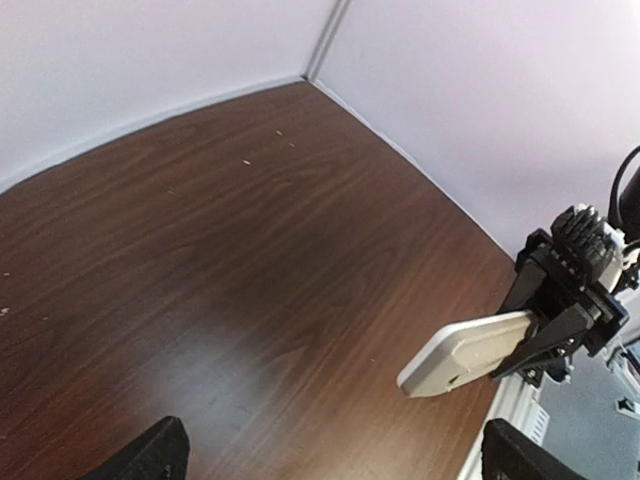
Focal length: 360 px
- The point at 364,466 vs the point at 370,280: is the first one nearer the camera? Return a boolean.
- True
- Find the depth of the point at 48,235.
- 0.368 m.
- how far apart the point at 48,235 and the point at 577,308
- 0.548 m.
- How far away does the point at 259,228 sit from the point where this was shot?
- 0.496 m.
- How far is the point at 369,19 from where the picture was taken?
- 0.709 m.
- How do the point at 577,308 and the point at 205,153 compare, which is closer to the camera?
- The point at 577,308.
